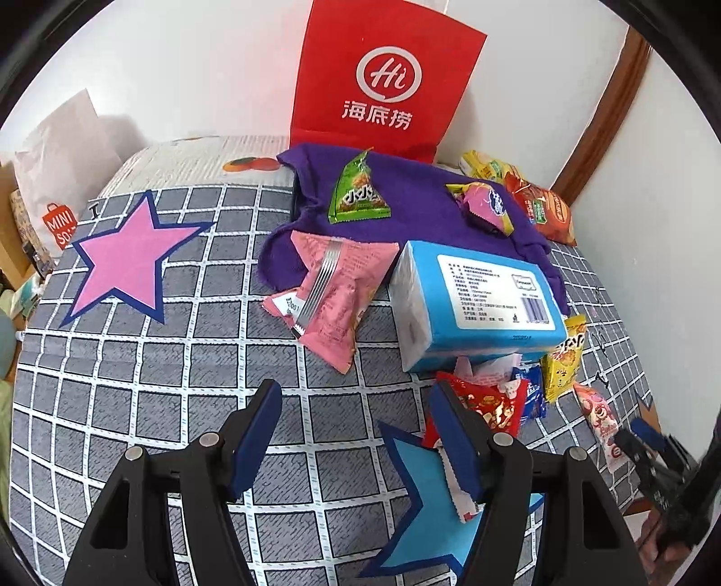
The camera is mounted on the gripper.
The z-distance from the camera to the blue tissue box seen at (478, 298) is 19.0cm.
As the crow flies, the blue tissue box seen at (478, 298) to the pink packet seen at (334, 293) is 10.5cm.
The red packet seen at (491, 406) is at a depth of 16.3cm.
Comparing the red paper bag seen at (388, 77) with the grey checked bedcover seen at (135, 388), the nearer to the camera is the grey checked bedcover.
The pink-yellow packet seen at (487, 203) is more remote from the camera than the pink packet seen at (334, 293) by 12.3cm.
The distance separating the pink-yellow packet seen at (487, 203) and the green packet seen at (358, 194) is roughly 16.7cm.
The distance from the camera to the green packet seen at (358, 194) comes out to 27.3cm.
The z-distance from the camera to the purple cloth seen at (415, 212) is 32.7cm.
